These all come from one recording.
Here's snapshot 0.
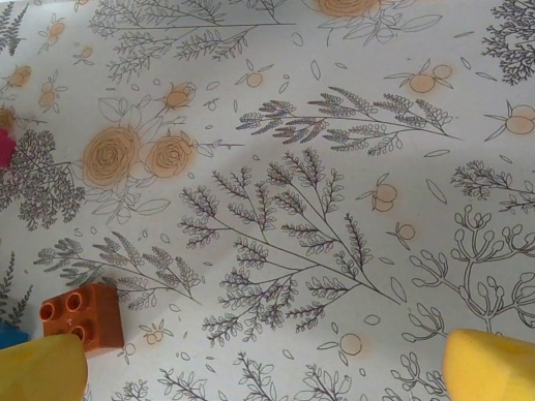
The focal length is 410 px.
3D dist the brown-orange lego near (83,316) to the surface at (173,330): 43 mm
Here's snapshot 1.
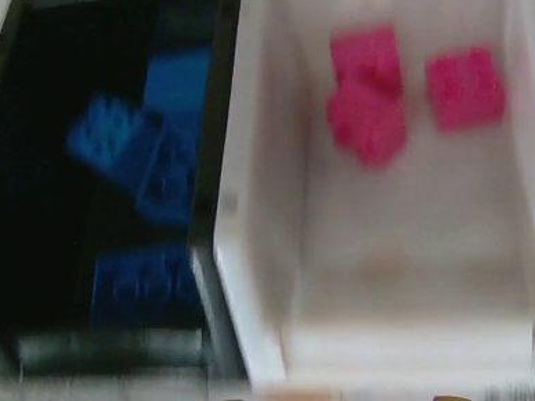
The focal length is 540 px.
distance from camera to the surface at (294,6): 254 mm
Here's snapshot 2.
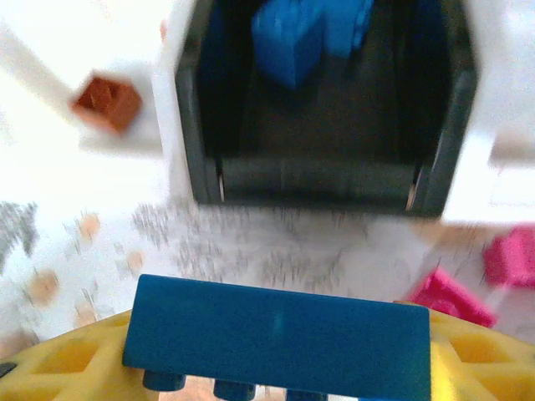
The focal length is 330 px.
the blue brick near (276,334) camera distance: 63 mm
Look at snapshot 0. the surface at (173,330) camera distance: 197 mm
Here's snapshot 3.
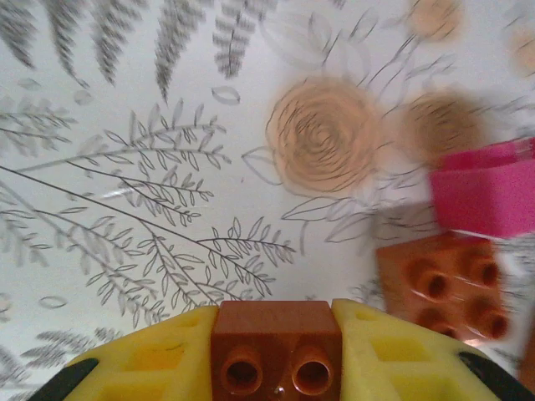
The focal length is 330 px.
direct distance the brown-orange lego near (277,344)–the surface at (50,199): 87 mm
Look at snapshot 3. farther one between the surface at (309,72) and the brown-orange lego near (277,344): the surface at (309,72)
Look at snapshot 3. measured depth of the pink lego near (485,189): 88 mm
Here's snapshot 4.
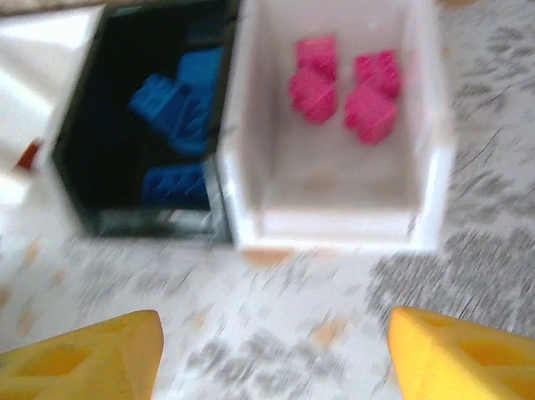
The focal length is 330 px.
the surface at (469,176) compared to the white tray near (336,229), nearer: the white tray near (336,229)
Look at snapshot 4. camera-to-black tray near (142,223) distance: 229 mm
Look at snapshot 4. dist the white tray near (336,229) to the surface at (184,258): 124 mm
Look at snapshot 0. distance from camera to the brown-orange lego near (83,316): 191 mm
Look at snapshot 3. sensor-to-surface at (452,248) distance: 97 mm
